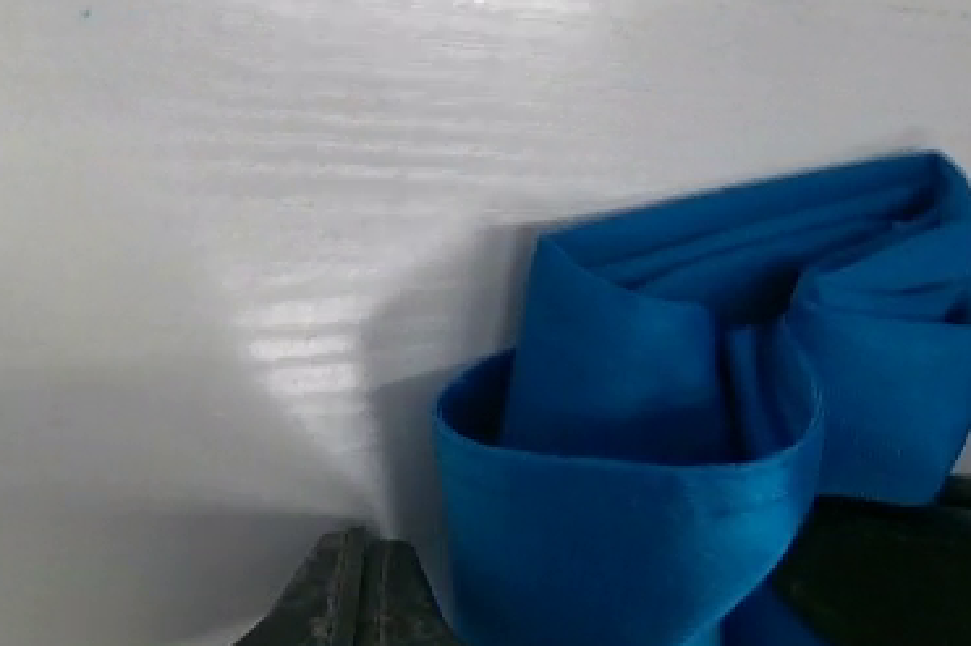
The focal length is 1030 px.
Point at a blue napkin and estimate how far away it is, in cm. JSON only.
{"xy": [747, 351], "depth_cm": 14.0}
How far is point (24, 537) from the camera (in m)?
0.134
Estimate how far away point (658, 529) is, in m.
0.124
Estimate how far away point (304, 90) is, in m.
0.124
